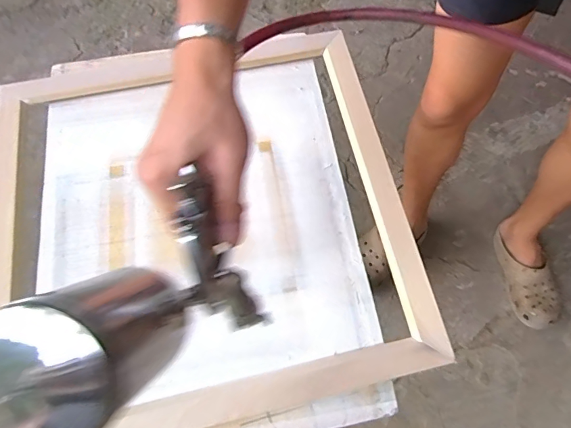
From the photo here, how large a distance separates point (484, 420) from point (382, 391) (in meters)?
0.512

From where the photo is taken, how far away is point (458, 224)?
3.481ft

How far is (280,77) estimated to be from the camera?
67.4 centimetres

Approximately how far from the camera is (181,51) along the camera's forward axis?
1.047 ft

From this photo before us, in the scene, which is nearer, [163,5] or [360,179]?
[360,179]

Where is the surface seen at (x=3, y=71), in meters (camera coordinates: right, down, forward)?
(-0.830, -0.422, 1.349)

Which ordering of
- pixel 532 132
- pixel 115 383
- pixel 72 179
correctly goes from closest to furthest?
pixel 115 383 < pixel 72 179 < pixel 532 132

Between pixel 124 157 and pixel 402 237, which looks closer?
pixel 402 237

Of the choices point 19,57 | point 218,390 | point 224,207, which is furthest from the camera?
point 19,57

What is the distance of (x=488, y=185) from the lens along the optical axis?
1068mm

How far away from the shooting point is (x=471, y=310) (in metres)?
0.957

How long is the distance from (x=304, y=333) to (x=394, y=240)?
0.541 ft

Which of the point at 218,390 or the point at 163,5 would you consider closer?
the point at 218,390

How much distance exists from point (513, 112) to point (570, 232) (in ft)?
1.225

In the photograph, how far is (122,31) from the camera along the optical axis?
4.524ft

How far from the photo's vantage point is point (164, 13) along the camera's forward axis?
4.666 ft

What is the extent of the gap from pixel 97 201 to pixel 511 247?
0.835m

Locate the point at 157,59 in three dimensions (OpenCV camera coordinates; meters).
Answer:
(-0.194, -0.239, 0.682)

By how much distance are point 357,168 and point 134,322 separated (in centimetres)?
40.9

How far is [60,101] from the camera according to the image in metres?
0.672

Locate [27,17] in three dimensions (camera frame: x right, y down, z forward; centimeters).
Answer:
(-82.5, -63.4, 146.3)

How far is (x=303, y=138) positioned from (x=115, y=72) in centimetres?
31.5

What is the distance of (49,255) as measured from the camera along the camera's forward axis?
574mm
